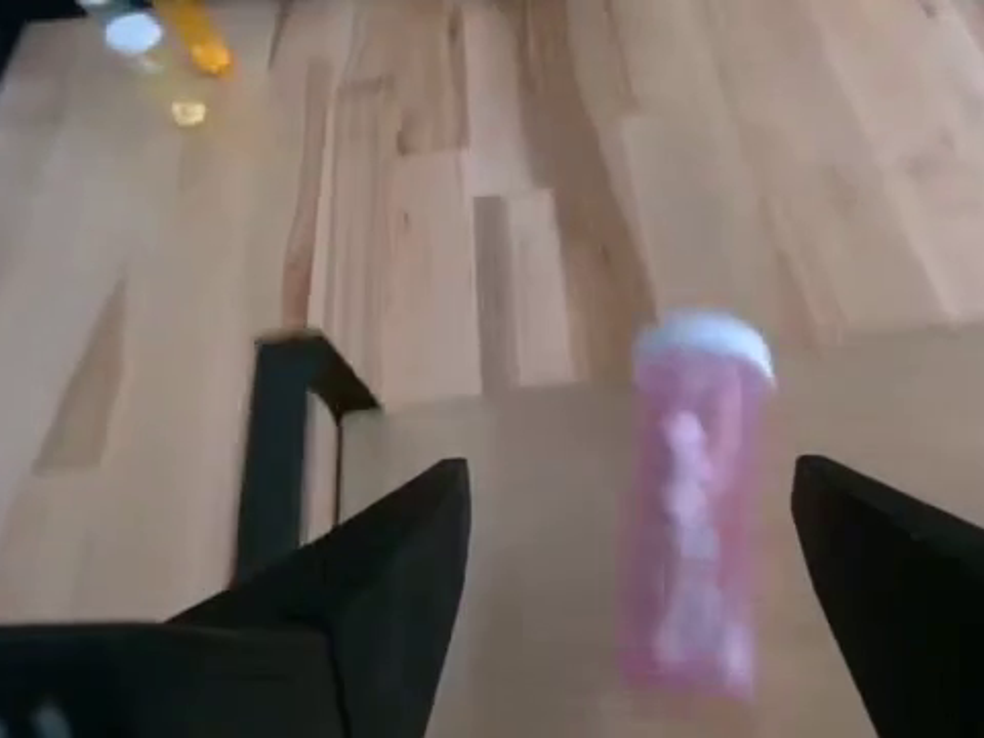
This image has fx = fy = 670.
Should the hand be moved left or right to match up with the white cap at (136, 31)? Should be left.
At what distance from the camera does the white cap at (136, 31) appear, in centimetres? Close to 36.4 centimetres.
